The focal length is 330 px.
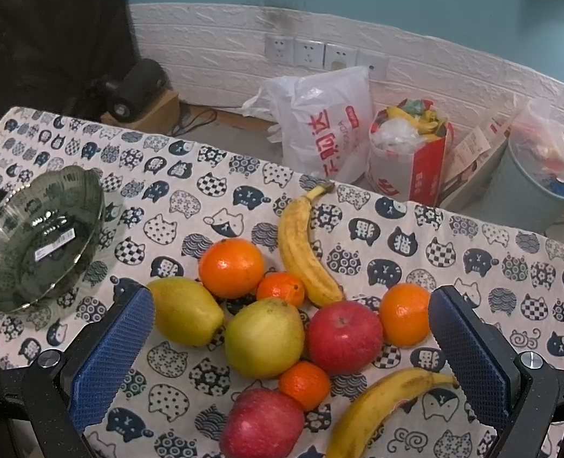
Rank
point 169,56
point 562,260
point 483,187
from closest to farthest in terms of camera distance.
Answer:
point 562,260
point 483,187
point 169,56

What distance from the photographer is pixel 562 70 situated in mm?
522

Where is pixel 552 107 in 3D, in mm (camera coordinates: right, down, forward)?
(698, -293, 606)

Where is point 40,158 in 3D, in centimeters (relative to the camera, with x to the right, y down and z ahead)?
(-45.7, -12.0, 50.0)

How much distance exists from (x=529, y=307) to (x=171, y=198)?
1.549 feet

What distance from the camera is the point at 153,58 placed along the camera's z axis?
3.225 feet

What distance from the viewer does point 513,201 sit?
64.1 cm

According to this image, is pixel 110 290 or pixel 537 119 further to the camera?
pixel 537 119

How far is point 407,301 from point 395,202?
14.5 centimetres

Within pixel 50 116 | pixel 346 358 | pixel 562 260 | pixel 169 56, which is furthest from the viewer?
pixel 169 56

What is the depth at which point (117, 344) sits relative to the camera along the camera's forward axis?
90 mm

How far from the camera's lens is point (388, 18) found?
25.27 inches

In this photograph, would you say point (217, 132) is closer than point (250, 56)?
No

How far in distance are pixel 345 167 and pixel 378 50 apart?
32.0 cm

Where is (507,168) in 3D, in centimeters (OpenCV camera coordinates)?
(51.6, -12.8, 63.0)

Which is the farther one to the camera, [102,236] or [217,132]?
[217,132]

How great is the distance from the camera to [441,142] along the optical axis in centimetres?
65.9

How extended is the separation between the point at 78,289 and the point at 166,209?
152 mm

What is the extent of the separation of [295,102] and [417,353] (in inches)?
24.60

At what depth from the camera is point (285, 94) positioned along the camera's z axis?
0.763 metres

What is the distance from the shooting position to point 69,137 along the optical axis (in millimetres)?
511

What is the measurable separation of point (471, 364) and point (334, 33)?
83.5cm

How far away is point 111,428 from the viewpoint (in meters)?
0.252
